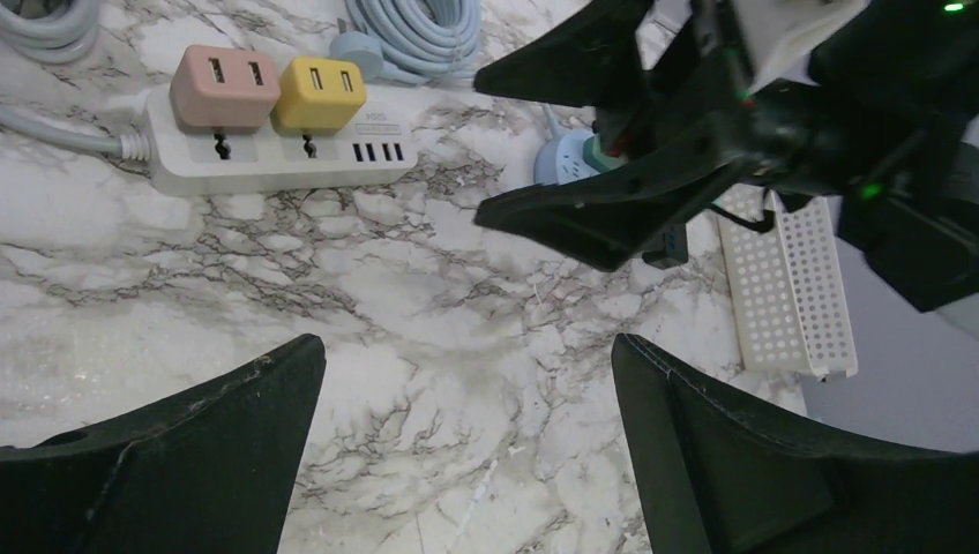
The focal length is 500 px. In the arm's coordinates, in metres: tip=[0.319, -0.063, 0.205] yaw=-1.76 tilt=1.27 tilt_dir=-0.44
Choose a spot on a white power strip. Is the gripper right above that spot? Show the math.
White power strip: pixel (270, 162)
Where the gripper would land: (274, 393)
Error right in the picture ≈ -0.029 m
Error up in the picture ≈ 0.127 m
Picture right, in the arm's axes = (cos(yaw), sin(yaw)) = (cos(-1.76), sin(-1.76)) = (-0.188, -0.982)
Picture up, in the arm's axes = (-sin(yaw), cos(yaw)) = (0.982, -0.188)
Move = error right × picture right + error up × picture up = -0.029 × (-0.188, -0.982) + 0.127 × (0.982, -0.188) = (0.130, 0.005) m
New position = tip + move = (0.319, -0.063) + (0.130, 0.005) = (0.449, -0.058) m
Distance to move = √(0.130² + 0.005²) = 0.130 m
Lined up (within 0.02 m)? 0.130 ≥ 0.02, so no
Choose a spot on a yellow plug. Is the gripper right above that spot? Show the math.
Yellow plug: pixel (321, 83)
Where the gripper would land: (274, 393)
Error right in the picture ≈ -0.020 m (measured parallel to the ground, though from here the point appears right of the landing spot)
Error up in the picture ≈ 0.156 m
Picture right, in the arm's axes = (cos(yaw), sin(yaw)) = (cos(-1.76), sin(-1.76)) = (-0.188, -0.982)
Picture up, in the arm's axes = (-sin(yaw), cos(yaw)) = (0.982, -0.188)
Move = error right × picture right + error up × picture up = -0.020 × (-0.188, -0.982) + 0.156 × (0.982, -0.188) = (0.157, -0.010) m
New position = tip + move = (0.319, -0.063) + (0.157, -0.010) = (0.476, -0.073) m
Distance to move = √(0.157² + (-0.010)²) = 0.157 m
Lined up (within 0.02 m)? 0.157 ≥ 0.02, so no
